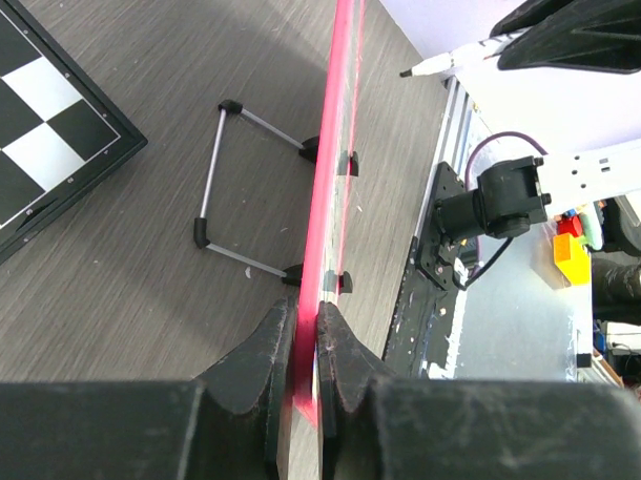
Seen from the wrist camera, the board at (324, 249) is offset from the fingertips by 0.007 metres right.
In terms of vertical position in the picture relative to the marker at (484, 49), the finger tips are further down.
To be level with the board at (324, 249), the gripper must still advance 0.010 metres.
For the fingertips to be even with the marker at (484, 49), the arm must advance 0.161 metres.
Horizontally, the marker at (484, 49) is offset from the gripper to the right.
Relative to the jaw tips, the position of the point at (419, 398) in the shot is lower.
